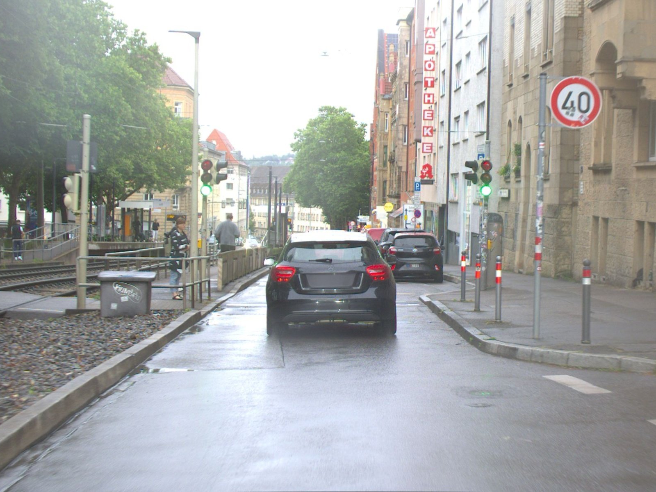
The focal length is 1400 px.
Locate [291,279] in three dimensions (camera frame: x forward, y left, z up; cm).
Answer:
(1829, 48, -44)

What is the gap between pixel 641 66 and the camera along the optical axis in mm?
26092

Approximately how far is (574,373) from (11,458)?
22.7 ft

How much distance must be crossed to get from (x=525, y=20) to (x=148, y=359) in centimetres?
3608

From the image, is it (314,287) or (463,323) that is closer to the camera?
(314,287)

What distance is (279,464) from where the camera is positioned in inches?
356

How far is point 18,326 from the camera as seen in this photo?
71.0 ft

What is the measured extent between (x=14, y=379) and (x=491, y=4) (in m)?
47.9

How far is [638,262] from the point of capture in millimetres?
29429

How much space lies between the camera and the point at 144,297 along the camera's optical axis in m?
21.5

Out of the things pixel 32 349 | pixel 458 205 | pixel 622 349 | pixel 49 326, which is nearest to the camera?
pixel 622 349

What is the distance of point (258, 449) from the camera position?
9766 mm

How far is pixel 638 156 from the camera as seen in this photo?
29904 mm

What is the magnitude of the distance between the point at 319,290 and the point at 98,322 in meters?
5.13

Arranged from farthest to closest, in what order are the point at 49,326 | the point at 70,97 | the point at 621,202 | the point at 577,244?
the point at 70,97 → the point at 577,244 → the point at 621,202 → the point at 49,326

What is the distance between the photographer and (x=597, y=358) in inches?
547

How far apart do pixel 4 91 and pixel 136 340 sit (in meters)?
44.6

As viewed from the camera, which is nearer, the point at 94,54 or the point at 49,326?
the point at 49,326

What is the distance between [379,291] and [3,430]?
8.80m

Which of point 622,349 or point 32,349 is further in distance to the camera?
point 32,349

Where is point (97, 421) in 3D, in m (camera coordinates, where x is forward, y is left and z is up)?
(11.15, 1.82, -1.38)

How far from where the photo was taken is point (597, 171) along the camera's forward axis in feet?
113

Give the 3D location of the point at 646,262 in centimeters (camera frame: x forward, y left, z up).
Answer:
(2878, -654, -33)
